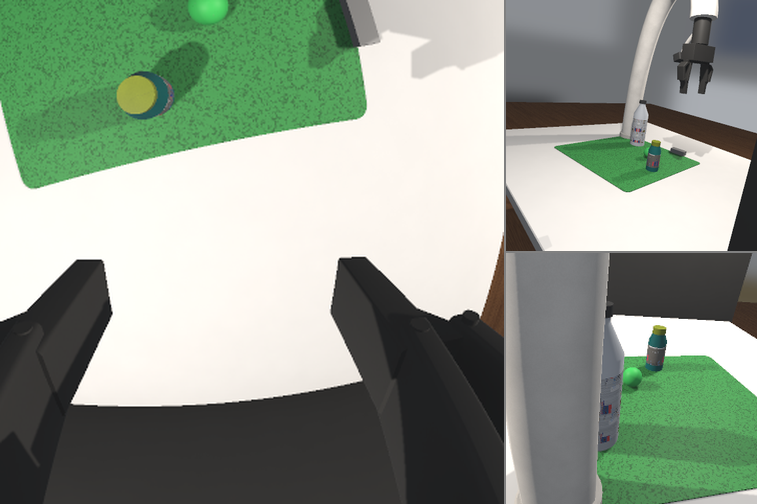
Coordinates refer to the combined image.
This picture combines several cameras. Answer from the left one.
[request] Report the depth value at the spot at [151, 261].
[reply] Approximately 393mm
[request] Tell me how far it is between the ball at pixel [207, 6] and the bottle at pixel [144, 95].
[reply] Approximately 116mm
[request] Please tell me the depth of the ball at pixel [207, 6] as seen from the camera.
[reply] Approximately 247mm
